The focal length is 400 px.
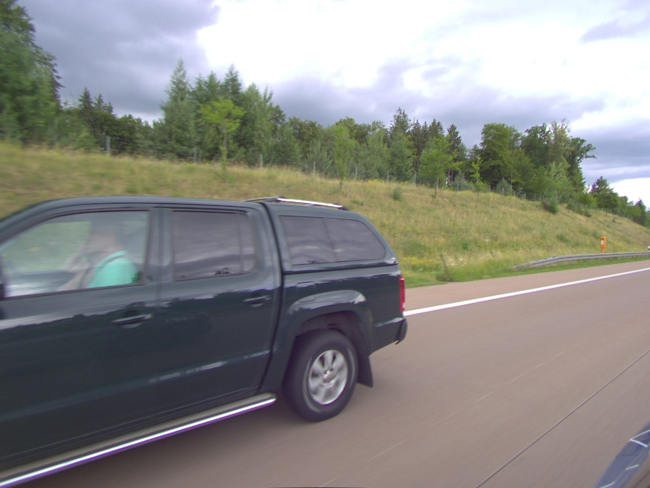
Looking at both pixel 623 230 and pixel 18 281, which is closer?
pixel 18 281

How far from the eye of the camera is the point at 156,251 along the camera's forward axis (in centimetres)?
256

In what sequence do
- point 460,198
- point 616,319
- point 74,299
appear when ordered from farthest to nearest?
point 460,198, point 616,319, point 74,299

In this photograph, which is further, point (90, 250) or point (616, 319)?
point (616, 319)

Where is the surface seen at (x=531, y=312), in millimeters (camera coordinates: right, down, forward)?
(4309, 1385, 8511)

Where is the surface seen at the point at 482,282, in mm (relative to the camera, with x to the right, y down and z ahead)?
(5653, 1339, 14641)

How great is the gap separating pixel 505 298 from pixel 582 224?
180 ft

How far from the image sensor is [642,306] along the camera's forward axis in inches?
372

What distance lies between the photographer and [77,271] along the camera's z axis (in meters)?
2.61

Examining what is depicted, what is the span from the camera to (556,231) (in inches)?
1744

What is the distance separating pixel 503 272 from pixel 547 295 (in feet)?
24.1

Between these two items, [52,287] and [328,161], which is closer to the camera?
[52,287]

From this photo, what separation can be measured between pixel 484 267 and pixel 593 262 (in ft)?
46.5

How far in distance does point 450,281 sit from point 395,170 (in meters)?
35.3

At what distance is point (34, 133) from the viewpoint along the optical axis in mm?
23915

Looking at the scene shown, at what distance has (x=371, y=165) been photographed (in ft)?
151

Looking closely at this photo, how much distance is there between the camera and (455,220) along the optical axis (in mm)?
31418

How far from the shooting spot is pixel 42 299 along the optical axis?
214cm

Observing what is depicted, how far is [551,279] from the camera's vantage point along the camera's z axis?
1581cm

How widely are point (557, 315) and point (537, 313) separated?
0.36 meters

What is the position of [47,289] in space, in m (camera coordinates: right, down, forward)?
(-1.53, 0.24, 2.20)

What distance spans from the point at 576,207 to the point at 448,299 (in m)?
77.9

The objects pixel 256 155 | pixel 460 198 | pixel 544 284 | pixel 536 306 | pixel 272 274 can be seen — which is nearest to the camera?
pixel 272 274
